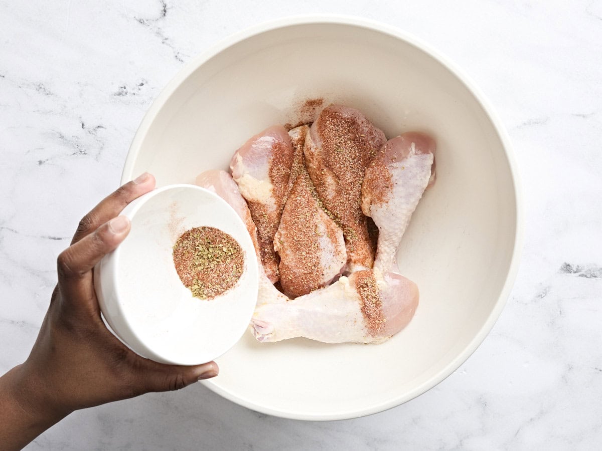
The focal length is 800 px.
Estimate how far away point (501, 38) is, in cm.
61.8
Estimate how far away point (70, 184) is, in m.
0.63
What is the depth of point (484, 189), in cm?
57.5
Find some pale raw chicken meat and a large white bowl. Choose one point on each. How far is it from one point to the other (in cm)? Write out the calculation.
Pale raw chicken meat: at (341, 310), depth ~ 59.6 cm
Large white bowl: at (438, 226), depth ~ 61.2 cm
Difference in the image plane ~ 9.7 cm
Depth difference = 61.2 - 59.6 = 1.6 cm
Straight-line distance = sqrt(difference in the image plane**2 + depth difference**2) = sqrt(9.7**2 + 1.6**2) = 9.8 cm
